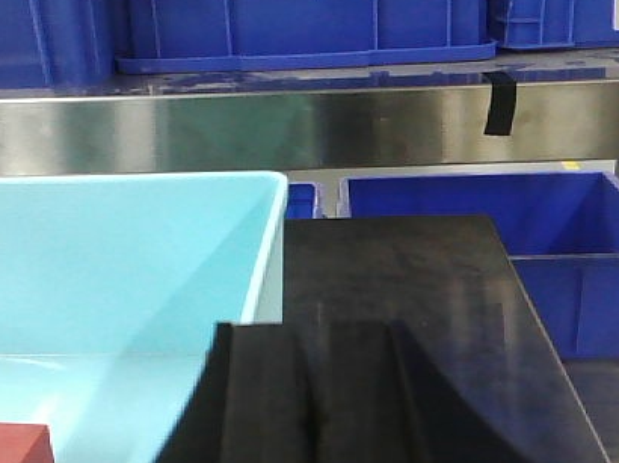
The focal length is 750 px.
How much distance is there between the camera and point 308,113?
51.8 cm

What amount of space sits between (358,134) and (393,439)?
1.459 ft

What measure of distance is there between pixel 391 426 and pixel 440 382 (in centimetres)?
1.1

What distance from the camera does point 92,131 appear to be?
52.6 centimetres

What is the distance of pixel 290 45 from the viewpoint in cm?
67.8

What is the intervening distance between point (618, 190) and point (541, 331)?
727 mm

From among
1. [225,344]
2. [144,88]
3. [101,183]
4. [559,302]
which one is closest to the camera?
[225,344]

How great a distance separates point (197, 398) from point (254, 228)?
27.3 centimetres

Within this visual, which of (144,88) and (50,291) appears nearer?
(50,291)

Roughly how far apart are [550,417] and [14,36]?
1.554 feet

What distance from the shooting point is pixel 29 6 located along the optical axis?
0.570 m

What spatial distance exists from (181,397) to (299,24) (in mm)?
410

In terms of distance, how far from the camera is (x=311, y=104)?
1.691 feet

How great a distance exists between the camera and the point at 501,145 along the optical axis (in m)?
0.526

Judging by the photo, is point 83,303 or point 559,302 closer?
point 83,303

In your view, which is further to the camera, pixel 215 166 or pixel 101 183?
pixel 215 166

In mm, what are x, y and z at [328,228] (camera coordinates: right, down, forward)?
(14, -2, 553)

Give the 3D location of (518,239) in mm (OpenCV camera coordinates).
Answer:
(329, 11, 1186)

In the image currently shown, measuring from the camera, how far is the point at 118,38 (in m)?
0.668

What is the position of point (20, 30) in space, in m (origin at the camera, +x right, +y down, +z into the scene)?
(-0.226, -0.157, 0.576)

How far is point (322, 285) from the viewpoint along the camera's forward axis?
1.552ft

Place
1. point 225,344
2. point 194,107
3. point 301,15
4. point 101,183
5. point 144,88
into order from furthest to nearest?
point 301,15
point 144,88
point 194,107
point 101,183
point 225,344

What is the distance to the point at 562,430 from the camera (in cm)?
34.0
